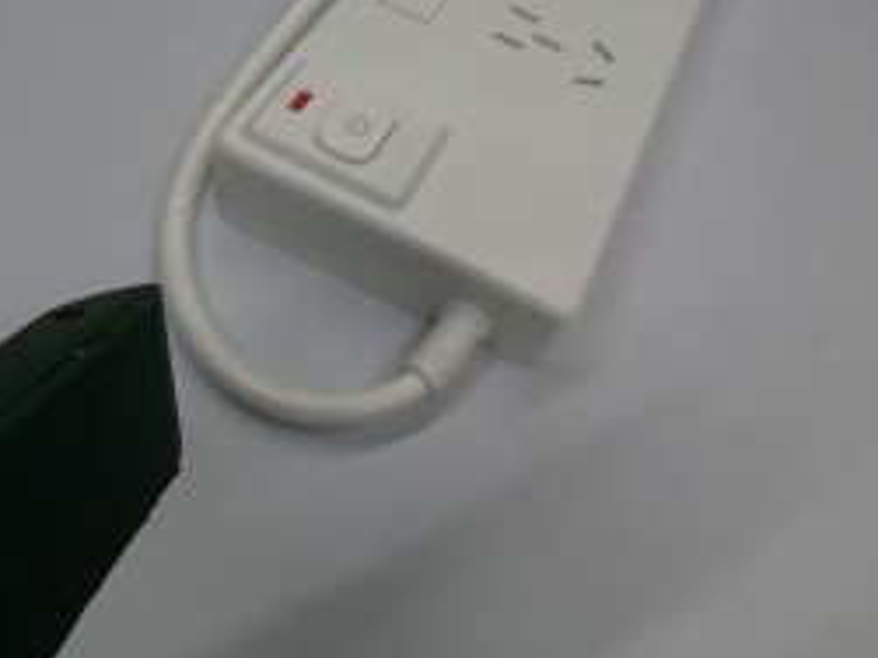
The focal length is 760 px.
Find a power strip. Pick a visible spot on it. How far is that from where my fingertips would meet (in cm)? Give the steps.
Where the fingertips would meet: at (557, 318), depth ≈ 11.2 cm
Power strip: at (432, 148), depth ≈ 17.3 cm
Forward = object depth − fingertip depth = 17.3 − 11.2 = 6.1 cm
Right of the fingertips ≈ -2.3 cm
Down from the fingertips ≈ -3.7 cm
Straight-line distance = √(forward² + right² + down²) = √(6.1² + (-2.3)² + (-3.7)²) = 7.5 cm
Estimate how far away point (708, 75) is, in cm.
24.8
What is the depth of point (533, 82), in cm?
19.3
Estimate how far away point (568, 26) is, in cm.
20.6
